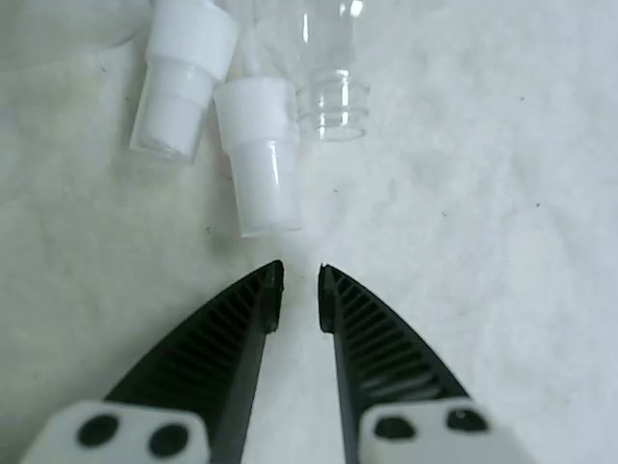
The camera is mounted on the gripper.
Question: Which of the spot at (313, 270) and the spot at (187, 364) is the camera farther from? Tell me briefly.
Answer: Looks like the spot at (313, 270).

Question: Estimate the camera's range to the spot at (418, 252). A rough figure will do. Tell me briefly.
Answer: Roughly 15 cm.

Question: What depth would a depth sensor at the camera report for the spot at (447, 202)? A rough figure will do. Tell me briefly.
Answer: It's roughly 15 cm from the lens.

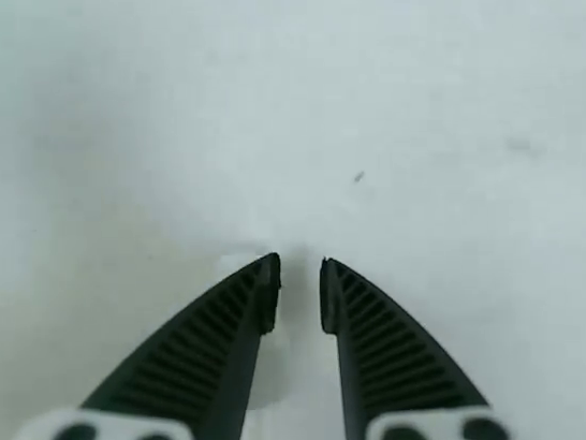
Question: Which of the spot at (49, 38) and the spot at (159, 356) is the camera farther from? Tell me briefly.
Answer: Looks like the spot at (49, 38).

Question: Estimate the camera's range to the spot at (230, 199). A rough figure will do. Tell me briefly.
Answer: Roughly 14 cm.

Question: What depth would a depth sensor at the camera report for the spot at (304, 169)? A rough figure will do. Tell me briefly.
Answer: It's roughly 14 cm from the lens.

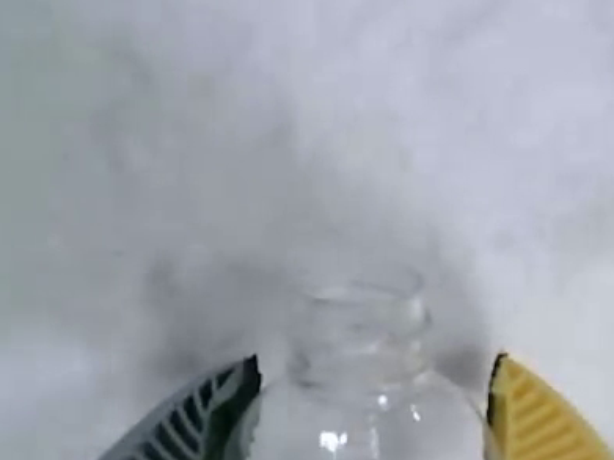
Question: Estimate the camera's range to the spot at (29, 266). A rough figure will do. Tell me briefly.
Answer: Roughly 13 cm.

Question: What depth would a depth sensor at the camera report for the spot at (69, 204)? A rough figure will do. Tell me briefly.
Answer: It's roughly 12 cm from the lens.

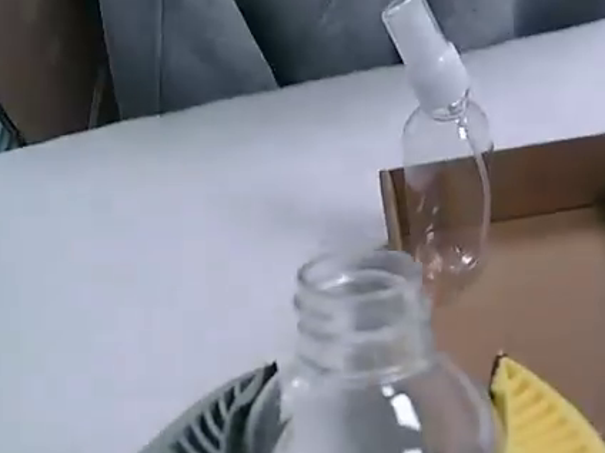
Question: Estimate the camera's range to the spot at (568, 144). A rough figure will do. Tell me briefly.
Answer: Roughly 34 cm.

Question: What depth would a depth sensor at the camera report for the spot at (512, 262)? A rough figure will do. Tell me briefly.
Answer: It's roughly 35 cm from the lens.

